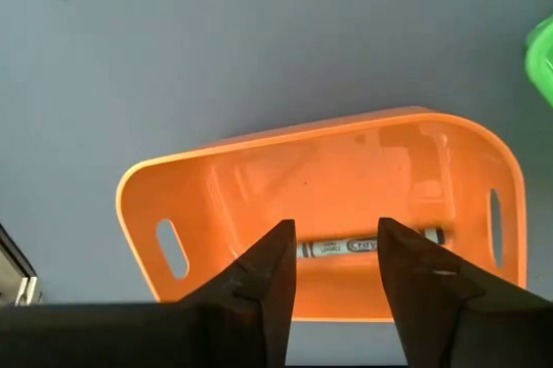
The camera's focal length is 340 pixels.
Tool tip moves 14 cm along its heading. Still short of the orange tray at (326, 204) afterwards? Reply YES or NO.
NO.
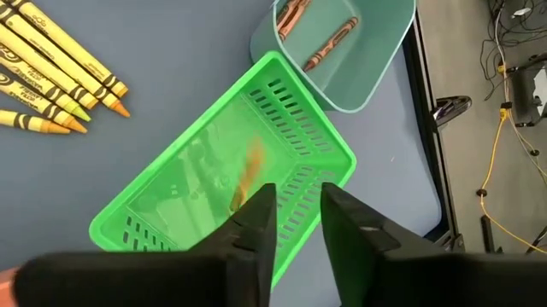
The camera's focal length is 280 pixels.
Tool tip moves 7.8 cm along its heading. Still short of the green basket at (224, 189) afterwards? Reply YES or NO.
YES.
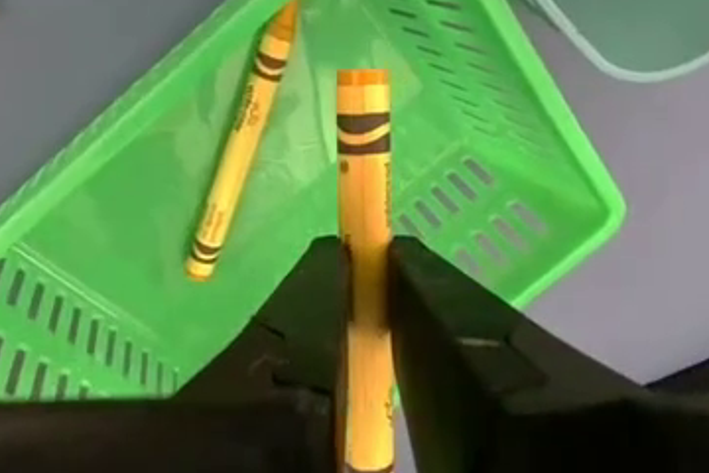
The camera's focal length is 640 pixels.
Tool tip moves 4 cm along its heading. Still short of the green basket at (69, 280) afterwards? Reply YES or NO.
YES.
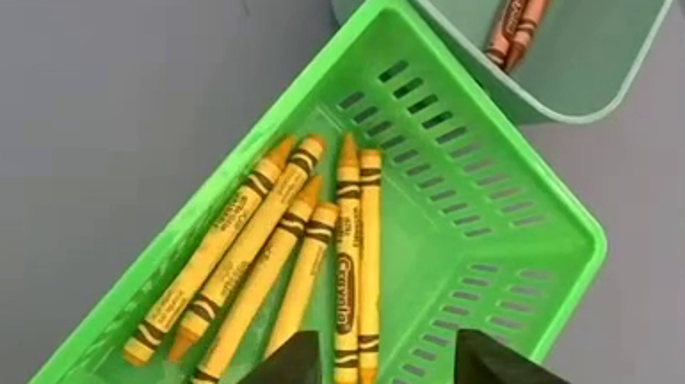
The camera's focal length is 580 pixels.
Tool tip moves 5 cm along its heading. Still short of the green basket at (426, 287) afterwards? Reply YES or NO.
YES.
